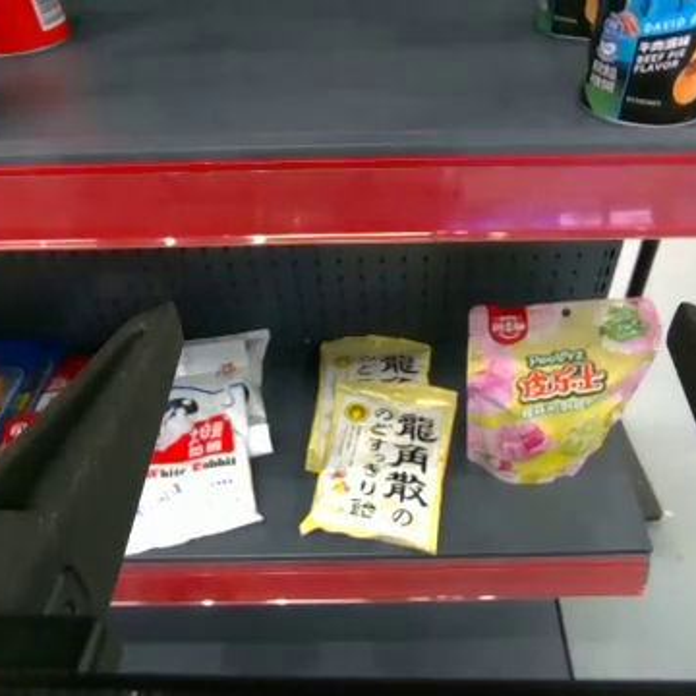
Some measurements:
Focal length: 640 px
<question>Suppose the yellow pouch near (383, 464) is dragged straight away from the pink-green pouch near (559, 387). Which way does it move in the camera's view, left or right? Format: JSON</question>
<answer>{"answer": "left"}</answer>
<question>Between the claim that the pink-green pouch near (559, 387) is further left than the yellow pouch near (383, 464) and the claim that the yellow pouch near (383, 464) is further left than the pink-green pouch near (559, 387), which is correct, the second claim or the first claim? Format: JSON</question>
<answer>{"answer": "the second claim"}</answer>
